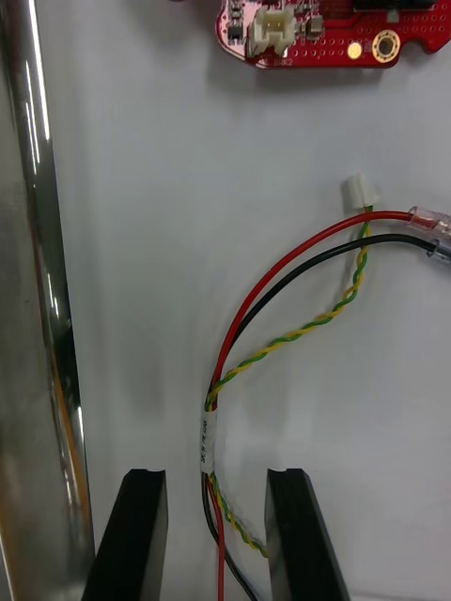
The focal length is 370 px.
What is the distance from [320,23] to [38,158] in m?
0.073

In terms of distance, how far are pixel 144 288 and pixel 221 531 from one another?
0.089 metres

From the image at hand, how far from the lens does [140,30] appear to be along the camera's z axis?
0.288 feet

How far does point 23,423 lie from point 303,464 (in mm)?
85

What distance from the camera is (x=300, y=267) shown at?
9.7cm

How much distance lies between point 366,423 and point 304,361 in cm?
2.8

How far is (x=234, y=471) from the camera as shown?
0.121 meters

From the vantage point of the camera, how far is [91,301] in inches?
4.31

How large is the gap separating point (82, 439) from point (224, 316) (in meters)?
0.065

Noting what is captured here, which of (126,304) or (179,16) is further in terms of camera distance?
(126,304)

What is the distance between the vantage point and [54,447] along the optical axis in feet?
0.377

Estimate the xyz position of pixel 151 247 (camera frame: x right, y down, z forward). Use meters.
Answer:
(-0.018, -0.015, 0.103)

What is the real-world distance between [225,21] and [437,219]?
6.7 cm

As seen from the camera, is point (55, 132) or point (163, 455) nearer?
point (55, 132)

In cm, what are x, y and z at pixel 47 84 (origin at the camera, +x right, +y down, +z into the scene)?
(-4.3, -5.5, 9.3)

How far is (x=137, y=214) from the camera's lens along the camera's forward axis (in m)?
0.101

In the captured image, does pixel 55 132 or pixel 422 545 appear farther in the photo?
pixel 422 545

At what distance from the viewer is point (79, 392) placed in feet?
0.390

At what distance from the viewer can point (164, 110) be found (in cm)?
9.2

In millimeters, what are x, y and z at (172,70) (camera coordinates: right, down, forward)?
(-11, -56, 90)

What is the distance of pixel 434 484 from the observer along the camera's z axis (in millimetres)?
115
